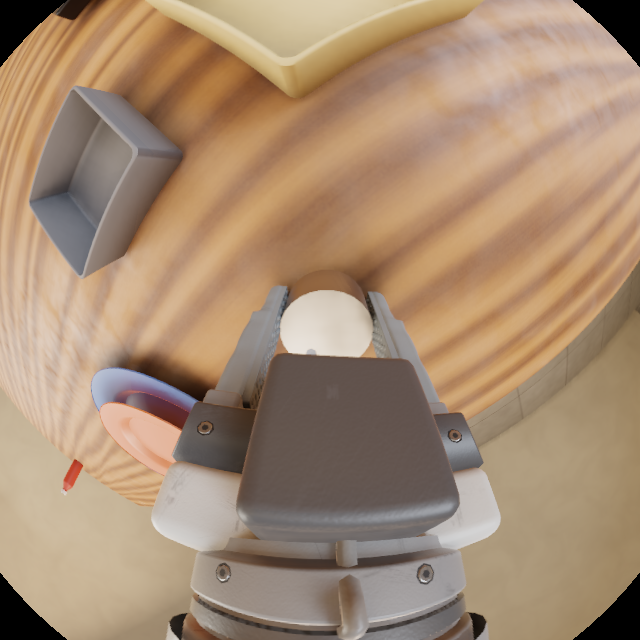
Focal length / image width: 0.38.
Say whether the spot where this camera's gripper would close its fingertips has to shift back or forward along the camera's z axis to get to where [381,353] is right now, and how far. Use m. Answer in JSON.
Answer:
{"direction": "back", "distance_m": 0.051}

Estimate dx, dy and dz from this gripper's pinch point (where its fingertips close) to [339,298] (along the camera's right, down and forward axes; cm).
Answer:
(0.6, 0.3, -3.8)

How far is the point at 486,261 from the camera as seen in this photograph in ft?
0.499

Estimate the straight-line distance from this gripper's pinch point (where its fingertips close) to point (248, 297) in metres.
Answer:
0.056

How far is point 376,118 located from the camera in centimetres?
10.9

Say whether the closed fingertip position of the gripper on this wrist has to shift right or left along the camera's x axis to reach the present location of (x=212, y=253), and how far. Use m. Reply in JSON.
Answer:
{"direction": "left", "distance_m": 0.079}

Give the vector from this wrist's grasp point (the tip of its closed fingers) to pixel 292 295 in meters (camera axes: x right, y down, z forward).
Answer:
(-0.021, -0.001, -0.024)

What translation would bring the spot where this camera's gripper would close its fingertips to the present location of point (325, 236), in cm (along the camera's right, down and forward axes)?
(-0.1, -3.9, -1.9)

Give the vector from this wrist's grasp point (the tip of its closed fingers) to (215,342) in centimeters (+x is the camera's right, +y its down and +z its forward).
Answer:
(-9.2, 3.3, 2.5)

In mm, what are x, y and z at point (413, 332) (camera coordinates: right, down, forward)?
(74, 10, 185)

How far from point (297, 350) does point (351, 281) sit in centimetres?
5.4

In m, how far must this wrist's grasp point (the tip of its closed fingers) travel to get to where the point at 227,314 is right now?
0.077

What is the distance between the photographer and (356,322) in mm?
137

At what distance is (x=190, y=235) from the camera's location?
5.79 inches

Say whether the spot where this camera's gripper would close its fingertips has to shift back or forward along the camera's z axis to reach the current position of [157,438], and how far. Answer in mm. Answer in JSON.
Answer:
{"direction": "forward", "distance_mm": 71}

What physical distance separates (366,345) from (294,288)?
5.7 centimetres

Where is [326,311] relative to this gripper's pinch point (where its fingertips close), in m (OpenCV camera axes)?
(-0.001, 0.009, -0.034)

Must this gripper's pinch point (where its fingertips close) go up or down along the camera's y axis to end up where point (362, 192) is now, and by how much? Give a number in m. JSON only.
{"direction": "up", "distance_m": 0.063}

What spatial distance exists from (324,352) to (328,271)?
51 mm

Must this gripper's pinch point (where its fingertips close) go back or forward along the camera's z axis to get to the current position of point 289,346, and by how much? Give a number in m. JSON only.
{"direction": "back", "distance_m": 0.021}
